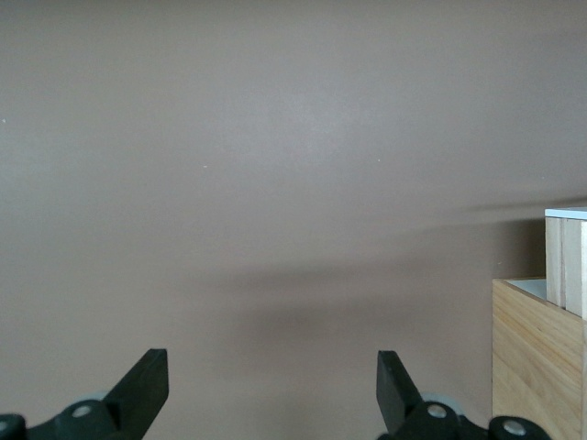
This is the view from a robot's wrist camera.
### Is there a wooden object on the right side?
Yes, at the right edge

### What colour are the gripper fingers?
The gripper fingers are black.

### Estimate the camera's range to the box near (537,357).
Somewhere near 46.6 centimetres.

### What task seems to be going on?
Unclear; the gripper isn't holding anything

